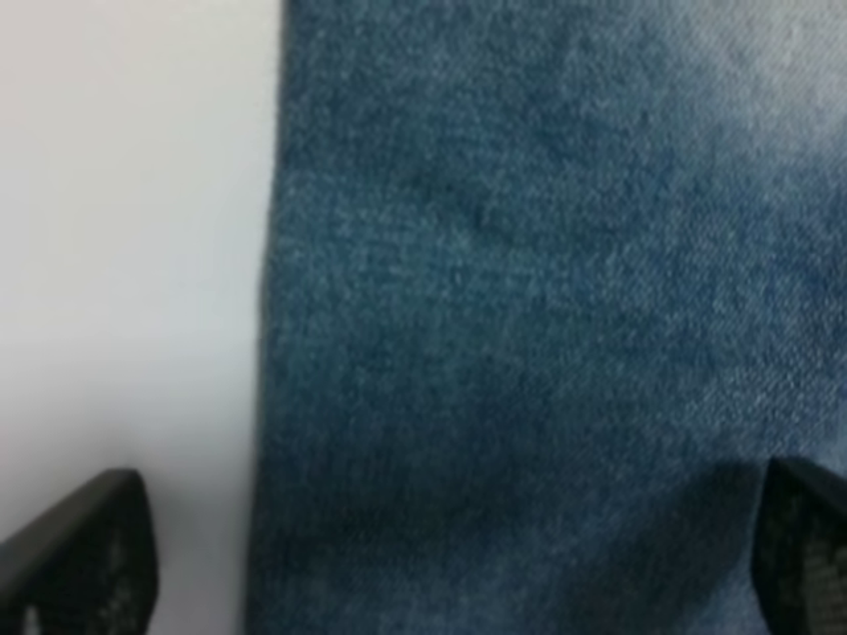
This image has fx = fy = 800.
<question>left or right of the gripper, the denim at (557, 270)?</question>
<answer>right</answer>
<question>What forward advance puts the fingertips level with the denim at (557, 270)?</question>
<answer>roughly 1.4 centimeters</answer>
